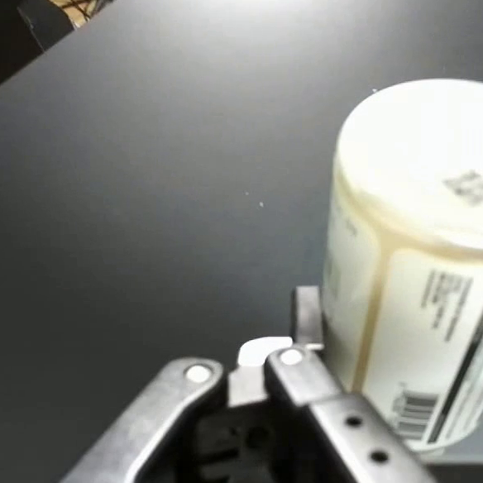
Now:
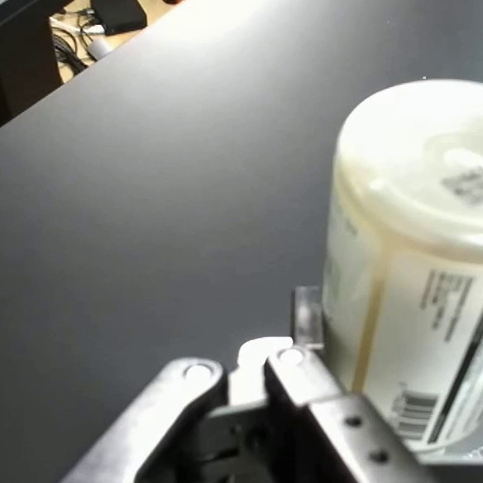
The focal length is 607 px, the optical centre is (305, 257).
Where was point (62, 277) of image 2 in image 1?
out of view
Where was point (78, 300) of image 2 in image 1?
out of view
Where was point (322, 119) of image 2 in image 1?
[229, 150]
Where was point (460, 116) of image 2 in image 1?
moved
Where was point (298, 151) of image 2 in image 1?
[191, 193]
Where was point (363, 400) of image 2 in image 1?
on the gripper
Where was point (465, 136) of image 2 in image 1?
moved
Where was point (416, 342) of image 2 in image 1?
moved
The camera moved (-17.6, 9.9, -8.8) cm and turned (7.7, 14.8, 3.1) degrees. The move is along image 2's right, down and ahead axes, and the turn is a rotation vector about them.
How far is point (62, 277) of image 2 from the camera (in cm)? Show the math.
Match in image 1: out of view, so can't triangulate
Estimated depth ≈ 38.0 cm
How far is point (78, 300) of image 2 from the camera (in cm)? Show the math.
Match in image 1: out of view, so can't triangulate
Estimated depth ≈ 37.4 cm
